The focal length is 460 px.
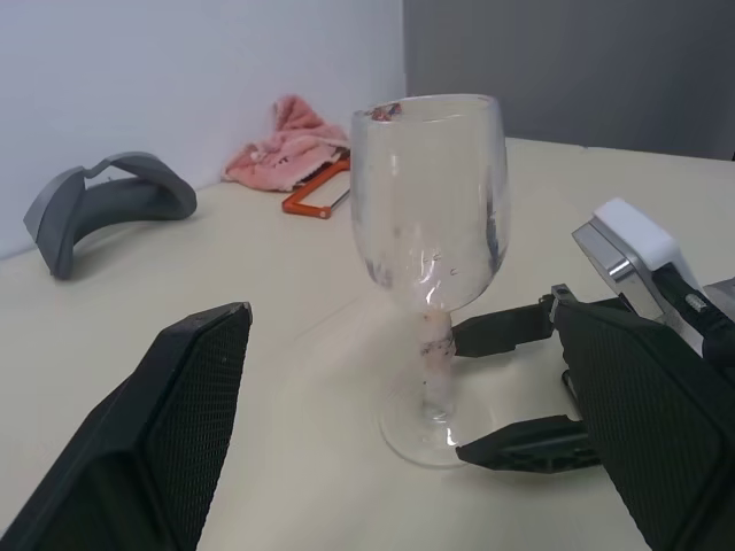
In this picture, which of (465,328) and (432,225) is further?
(465,328)

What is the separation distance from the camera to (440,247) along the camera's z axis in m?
0.178

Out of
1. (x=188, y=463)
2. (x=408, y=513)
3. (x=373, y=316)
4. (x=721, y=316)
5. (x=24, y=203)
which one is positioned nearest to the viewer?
(x=188, y=463)

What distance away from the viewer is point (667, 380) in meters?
0.066

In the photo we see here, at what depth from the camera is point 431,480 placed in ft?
0.753

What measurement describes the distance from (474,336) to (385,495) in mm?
102

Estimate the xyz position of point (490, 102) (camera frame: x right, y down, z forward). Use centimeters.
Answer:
(4.7, -6.7, 17.2)

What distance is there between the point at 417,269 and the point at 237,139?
56.1 centimetres

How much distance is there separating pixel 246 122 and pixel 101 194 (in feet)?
0.798

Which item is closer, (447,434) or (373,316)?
(447,434)

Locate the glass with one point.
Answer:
(431, 231)

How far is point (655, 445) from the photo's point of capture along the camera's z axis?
2.68 inches

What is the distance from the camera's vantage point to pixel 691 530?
0.204 ft

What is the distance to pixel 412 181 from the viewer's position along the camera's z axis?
0.551ft

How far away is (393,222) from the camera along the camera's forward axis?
177mm

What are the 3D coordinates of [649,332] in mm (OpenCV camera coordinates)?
(47, 9, 74)

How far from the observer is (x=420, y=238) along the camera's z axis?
0.582 ft
